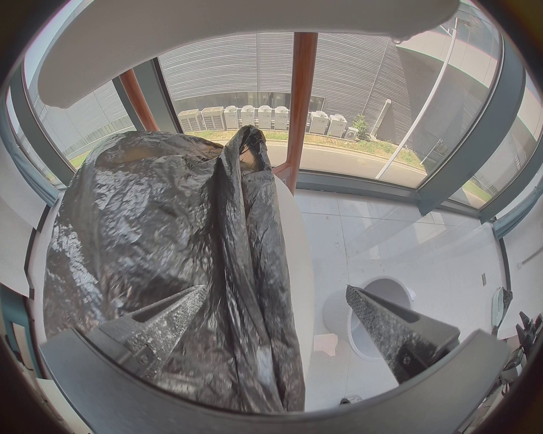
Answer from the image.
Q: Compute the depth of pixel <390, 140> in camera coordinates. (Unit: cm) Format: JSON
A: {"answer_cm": 51.6}
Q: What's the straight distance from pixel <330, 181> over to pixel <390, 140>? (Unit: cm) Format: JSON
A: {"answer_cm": 36.6}
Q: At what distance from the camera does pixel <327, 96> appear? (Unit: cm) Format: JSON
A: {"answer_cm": 41.8}
